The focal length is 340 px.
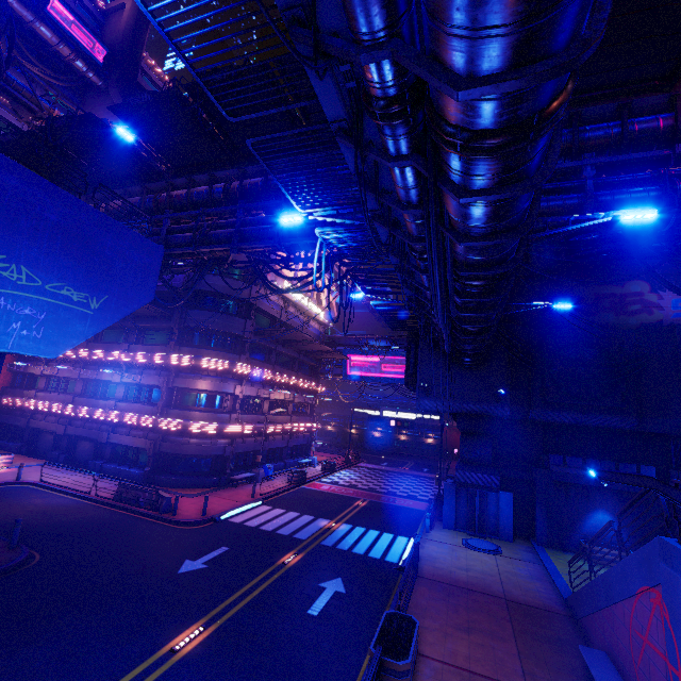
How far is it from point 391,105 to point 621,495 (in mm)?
23816

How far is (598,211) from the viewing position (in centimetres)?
1218

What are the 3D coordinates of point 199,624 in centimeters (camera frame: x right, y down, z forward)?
(-430, 865, 1038)

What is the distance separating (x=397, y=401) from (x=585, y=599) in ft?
177

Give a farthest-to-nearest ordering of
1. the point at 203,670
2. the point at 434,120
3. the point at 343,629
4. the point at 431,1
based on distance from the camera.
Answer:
the point at 343,629 > the point at 203,670 > the point at 434,120 > the point at 431,1

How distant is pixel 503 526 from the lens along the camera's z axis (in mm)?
20406

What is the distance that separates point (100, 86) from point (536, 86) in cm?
5913

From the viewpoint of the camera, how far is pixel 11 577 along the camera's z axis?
11.8 meters

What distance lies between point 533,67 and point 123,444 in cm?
3094

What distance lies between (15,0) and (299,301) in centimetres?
4207

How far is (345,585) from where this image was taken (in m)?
13.5

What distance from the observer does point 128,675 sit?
8266mm

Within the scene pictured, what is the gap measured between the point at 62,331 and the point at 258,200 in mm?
10619

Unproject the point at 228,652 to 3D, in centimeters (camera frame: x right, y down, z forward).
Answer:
(-308, 856, 933)

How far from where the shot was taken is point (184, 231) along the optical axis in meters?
20.0

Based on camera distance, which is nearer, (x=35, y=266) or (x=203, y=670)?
(x=203, y=670)

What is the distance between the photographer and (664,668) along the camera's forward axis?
23.2 ft

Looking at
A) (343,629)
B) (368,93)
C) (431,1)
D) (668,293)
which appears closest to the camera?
(431,1)

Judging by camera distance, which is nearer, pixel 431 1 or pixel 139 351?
pixel 431 1

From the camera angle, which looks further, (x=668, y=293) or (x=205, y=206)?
(x=668, y=293)

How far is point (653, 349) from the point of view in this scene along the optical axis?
20391mm

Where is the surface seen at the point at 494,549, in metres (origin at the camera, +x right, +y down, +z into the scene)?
(8.27, 11.25, 18.31)

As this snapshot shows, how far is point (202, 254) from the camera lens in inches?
725
